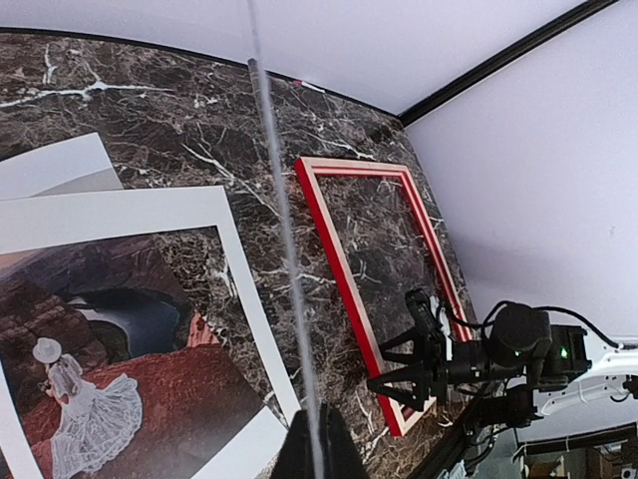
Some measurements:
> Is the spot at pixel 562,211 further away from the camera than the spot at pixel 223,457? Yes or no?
Yes
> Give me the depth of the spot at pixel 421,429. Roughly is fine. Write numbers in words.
Forty-nine centimetres
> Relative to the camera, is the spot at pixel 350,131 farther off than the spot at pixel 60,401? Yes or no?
Yes
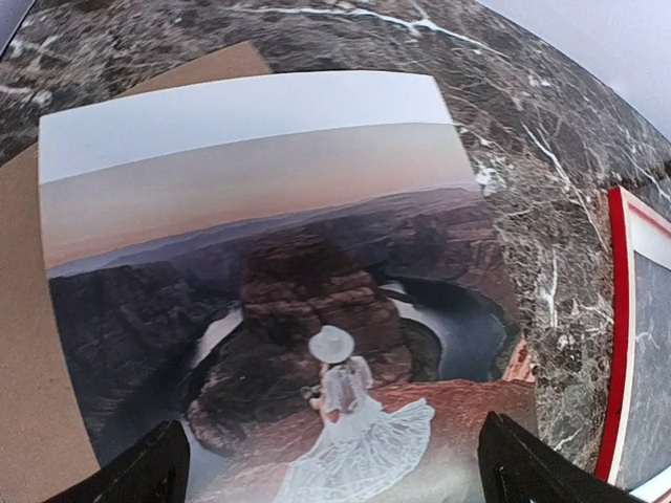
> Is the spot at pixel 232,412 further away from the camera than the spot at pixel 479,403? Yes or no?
No
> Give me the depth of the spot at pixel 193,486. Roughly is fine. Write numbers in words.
Sixteen centimetres
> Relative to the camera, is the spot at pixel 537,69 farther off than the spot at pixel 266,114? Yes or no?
Yes
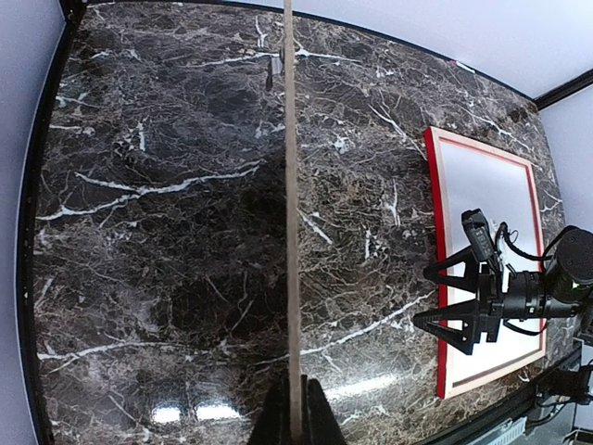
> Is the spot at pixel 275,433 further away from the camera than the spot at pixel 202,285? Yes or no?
No
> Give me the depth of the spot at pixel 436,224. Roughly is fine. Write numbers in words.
Forty-six centimetres
